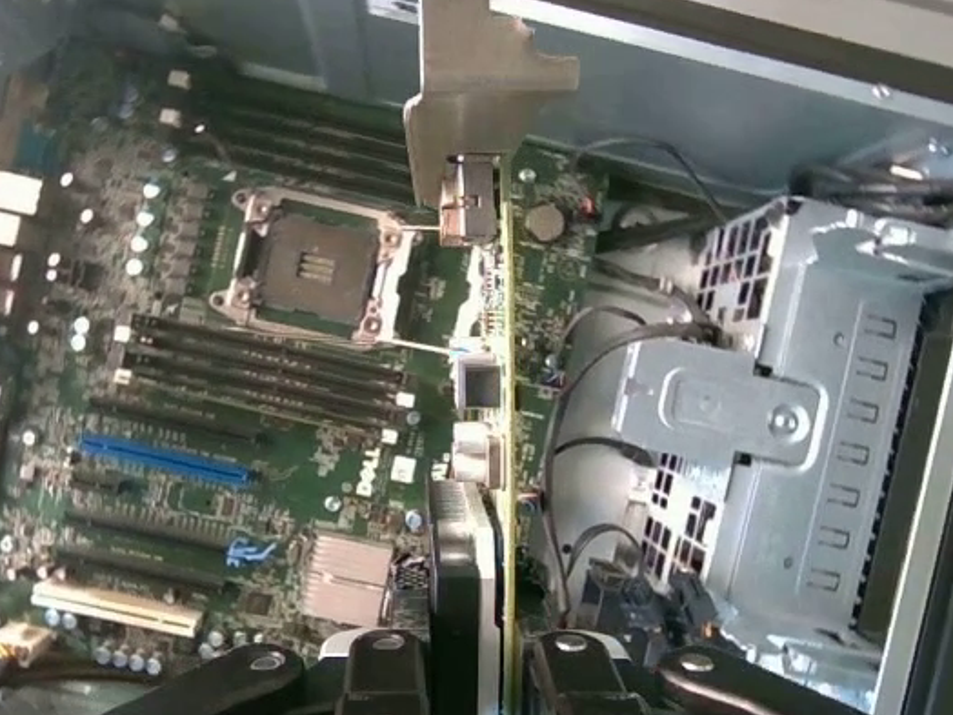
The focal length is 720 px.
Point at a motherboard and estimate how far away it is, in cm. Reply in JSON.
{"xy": [215, 350], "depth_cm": 37.6}
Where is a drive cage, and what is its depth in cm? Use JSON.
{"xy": [797, 419], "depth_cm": 31.0}
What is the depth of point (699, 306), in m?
0.390
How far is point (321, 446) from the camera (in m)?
0.381
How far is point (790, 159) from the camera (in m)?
0.321
